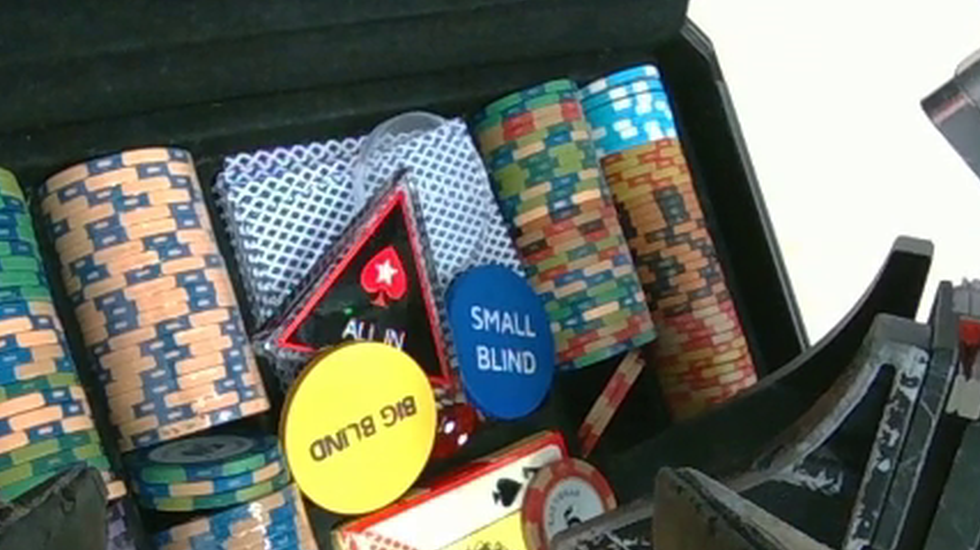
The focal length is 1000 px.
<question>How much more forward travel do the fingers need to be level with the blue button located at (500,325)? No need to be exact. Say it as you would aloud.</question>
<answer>five inches</answer>
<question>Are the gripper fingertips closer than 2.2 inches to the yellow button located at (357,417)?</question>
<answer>no</answer>
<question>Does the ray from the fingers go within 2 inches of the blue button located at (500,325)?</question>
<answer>no</answer>
